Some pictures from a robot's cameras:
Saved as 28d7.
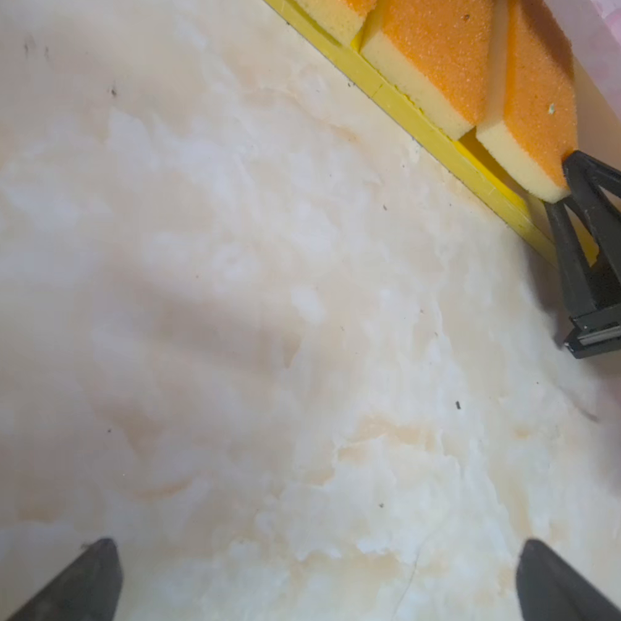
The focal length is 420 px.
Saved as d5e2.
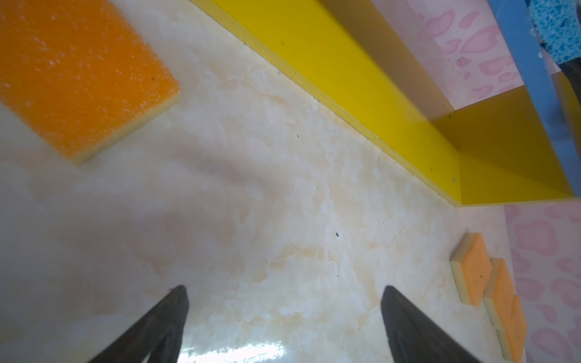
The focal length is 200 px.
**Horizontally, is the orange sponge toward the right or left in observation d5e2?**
right

